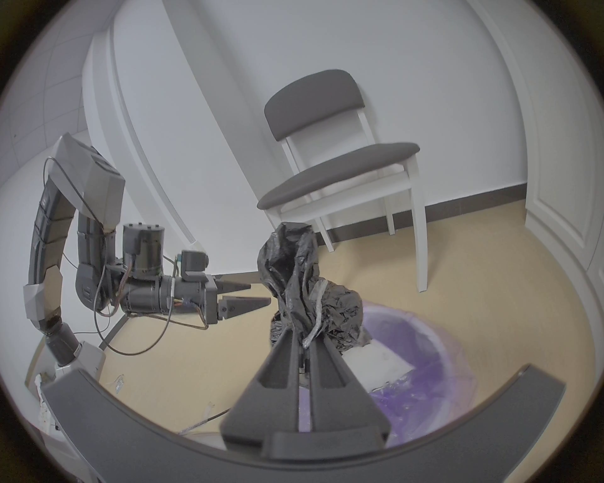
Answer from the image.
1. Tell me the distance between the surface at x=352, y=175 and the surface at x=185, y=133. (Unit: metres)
about 0.712 m
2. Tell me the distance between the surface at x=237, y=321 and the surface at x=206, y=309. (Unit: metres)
about 0.620 m
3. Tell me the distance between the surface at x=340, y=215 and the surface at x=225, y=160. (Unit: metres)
about 0.592 m
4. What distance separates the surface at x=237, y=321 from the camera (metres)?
about 0.696 m
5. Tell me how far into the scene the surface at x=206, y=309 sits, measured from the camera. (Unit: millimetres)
about 180 mm
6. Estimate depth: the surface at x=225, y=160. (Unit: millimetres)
about 539 mm
